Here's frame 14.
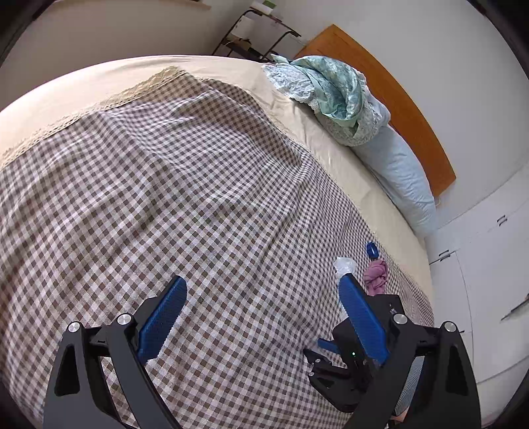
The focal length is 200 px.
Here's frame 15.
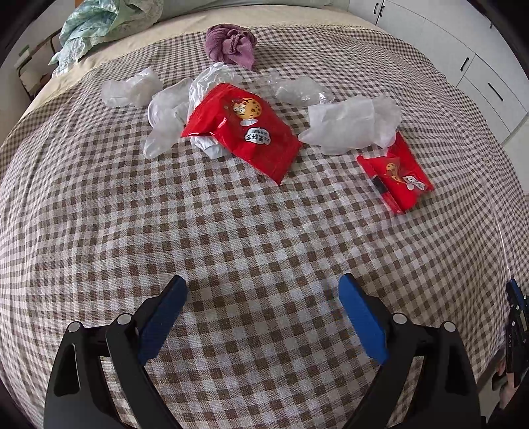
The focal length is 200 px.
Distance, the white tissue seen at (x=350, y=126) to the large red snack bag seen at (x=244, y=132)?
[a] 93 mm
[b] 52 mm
[a] 93 mm

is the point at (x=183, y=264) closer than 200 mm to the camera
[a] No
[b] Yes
[b] Yes

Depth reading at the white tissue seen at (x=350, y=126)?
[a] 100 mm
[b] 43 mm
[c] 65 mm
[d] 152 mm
[d] 152 mm

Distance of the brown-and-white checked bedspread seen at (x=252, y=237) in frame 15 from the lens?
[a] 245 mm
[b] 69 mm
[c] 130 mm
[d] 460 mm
[c] 130 mm

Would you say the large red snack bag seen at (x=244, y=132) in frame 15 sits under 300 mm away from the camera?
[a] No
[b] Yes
[b] Yes

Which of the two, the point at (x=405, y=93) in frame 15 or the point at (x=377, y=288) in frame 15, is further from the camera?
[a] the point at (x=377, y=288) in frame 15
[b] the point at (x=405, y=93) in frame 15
[b] the point at (x=405, y=93) in frame 15

